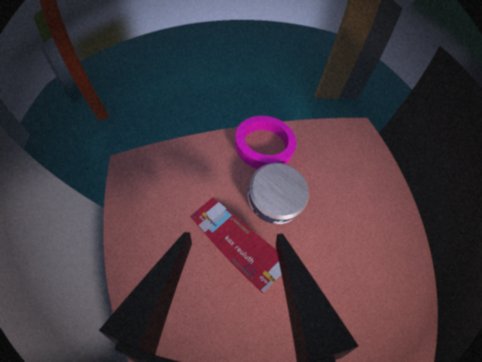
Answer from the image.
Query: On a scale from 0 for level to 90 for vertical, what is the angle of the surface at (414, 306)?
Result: 0°
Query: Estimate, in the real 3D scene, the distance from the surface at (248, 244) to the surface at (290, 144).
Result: 18 centimeters
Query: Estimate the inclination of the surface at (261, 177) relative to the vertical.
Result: 90°
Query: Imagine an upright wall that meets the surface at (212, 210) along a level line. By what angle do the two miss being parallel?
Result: 65°
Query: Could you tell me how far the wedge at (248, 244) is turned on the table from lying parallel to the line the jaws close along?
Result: 45°
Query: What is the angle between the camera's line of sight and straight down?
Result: 27°
